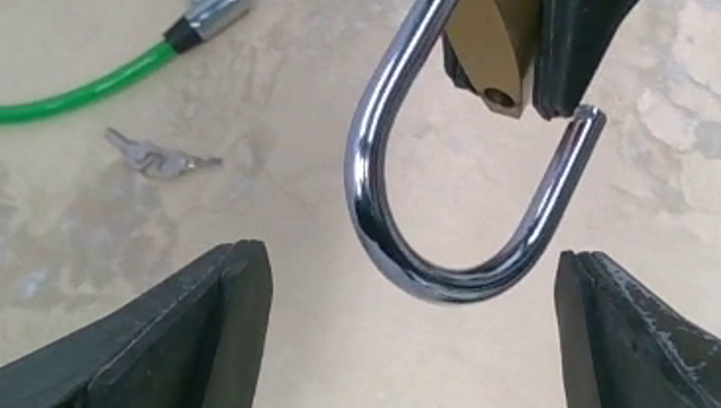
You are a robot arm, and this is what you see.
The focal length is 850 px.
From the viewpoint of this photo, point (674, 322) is 103 mm away.
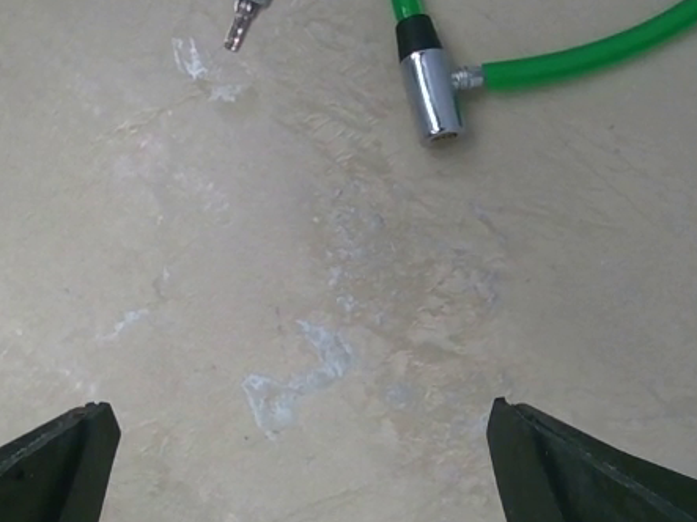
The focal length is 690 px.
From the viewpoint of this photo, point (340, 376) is 322 mm away.
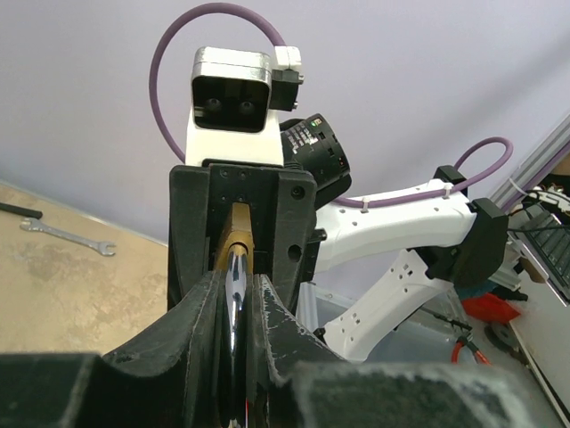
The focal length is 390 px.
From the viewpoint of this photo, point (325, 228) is 377 mm away.
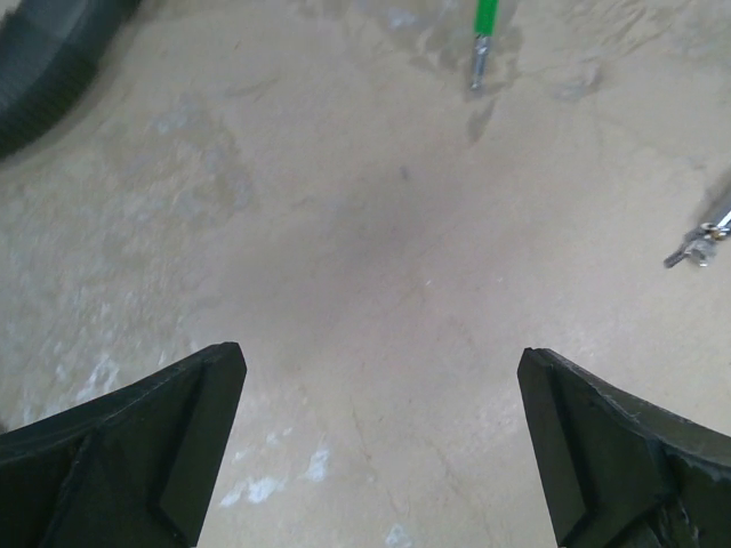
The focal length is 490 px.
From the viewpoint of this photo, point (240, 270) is 311 mm away.
